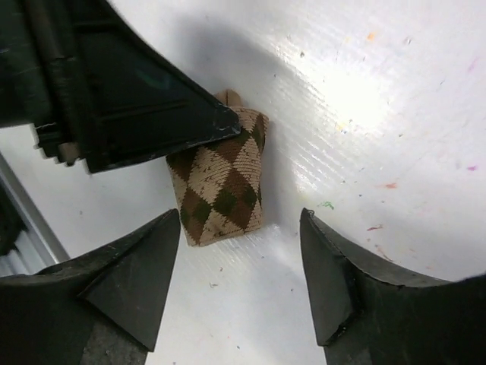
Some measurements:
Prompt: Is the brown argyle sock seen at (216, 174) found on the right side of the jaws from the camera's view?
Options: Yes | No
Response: No

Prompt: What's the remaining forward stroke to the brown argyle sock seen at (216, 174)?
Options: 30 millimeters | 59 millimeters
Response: 30 millimeters

